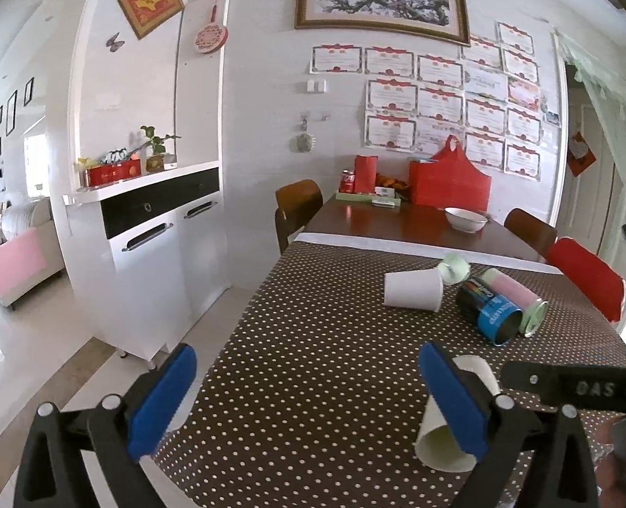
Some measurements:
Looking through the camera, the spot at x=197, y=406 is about 0.236 m away.
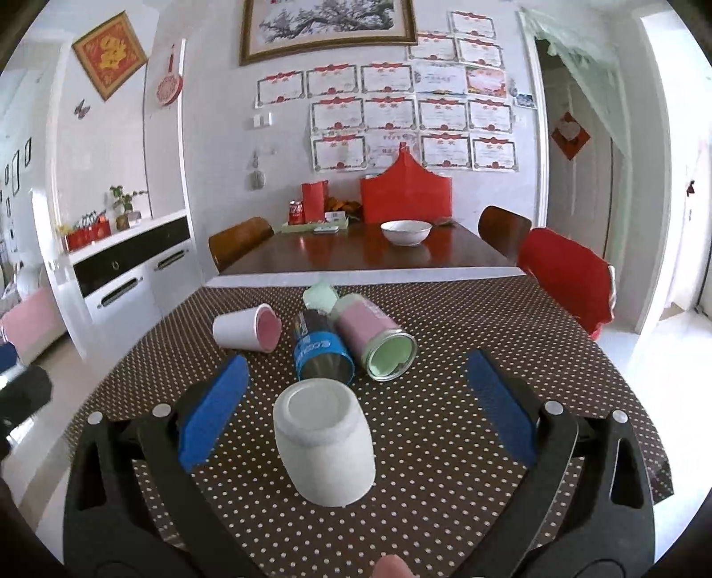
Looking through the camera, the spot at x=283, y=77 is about 1.159 m away.
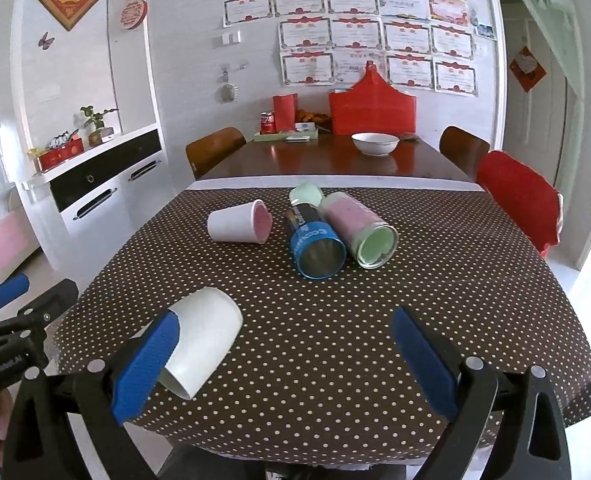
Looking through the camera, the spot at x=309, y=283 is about 0.359 m away.
